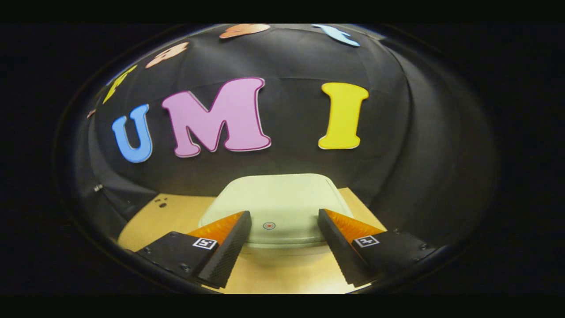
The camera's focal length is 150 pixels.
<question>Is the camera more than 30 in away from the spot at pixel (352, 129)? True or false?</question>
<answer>false</answer>
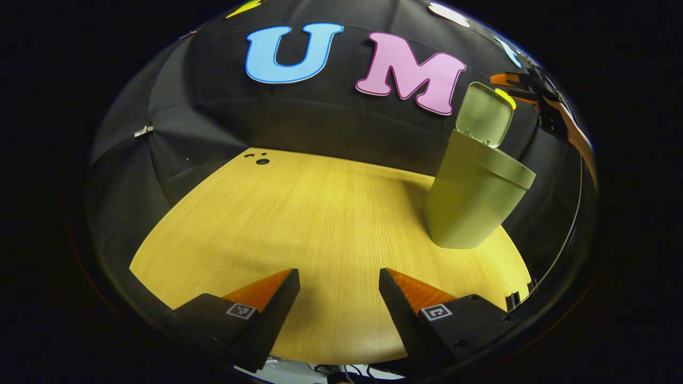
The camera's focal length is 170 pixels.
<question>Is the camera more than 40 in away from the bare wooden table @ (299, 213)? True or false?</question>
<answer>false</answer>
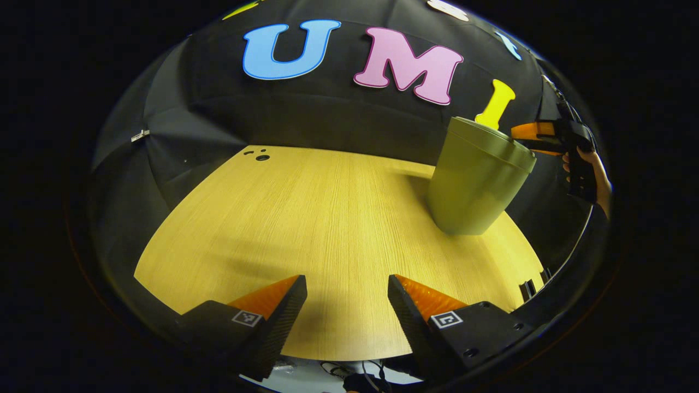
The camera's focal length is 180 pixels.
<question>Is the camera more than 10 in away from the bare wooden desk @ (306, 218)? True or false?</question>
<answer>true</answer>
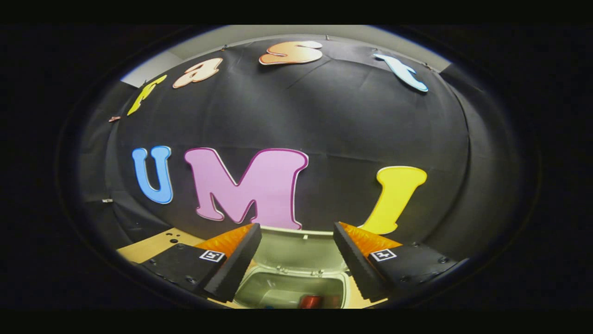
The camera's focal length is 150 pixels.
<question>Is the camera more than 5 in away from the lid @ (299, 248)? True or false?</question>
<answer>true</answer>
